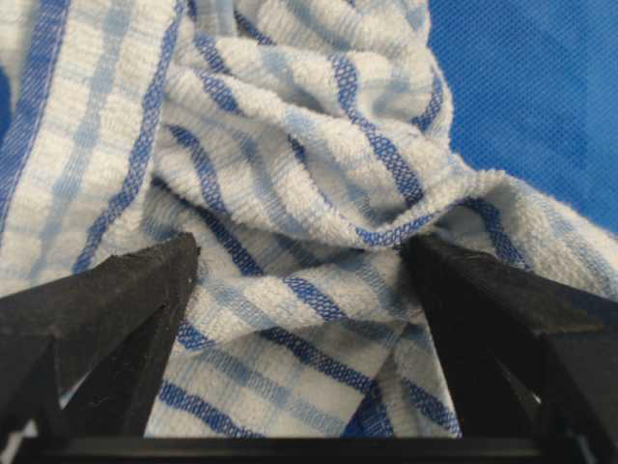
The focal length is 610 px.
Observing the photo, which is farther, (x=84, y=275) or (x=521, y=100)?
(x=521, y=100)

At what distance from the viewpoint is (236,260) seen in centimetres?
15.0

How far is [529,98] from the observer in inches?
6.74

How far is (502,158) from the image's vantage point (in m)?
0.169

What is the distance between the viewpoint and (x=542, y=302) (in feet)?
0.350

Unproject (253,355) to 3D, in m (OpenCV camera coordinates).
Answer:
(-0.011, 0.032, 0.154)

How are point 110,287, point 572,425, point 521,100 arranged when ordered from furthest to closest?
point 521,100, point 110,287, point 572,425

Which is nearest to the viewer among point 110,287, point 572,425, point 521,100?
point 572,425

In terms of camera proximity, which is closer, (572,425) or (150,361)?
(572,425)

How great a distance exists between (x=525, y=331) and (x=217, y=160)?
78mm

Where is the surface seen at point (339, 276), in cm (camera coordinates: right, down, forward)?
(1.0, 1.2, 14.3)

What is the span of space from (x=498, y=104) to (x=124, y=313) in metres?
0.116

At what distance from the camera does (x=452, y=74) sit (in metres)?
0.170

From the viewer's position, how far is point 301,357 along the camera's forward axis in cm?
15.5

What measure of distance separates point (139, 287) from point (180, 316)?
23 mm

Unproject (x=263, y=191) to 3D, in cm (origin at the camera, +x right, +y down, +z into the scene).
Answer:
(-0.8, -0.8, 13.8)

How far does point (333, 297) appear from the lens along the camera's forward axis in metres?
0.140

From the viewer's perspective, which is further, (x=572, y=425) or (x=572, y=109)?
(x=572, y=109)

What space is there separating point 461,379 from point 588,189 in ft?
0.241

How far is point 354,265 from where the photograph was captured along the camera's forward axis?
0.481ft

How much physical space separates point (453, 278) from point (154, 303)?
0.063 m

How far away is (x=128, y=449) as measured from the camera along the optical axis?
0.275 feet

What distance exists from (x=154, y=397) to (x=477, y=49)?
12.5 cm
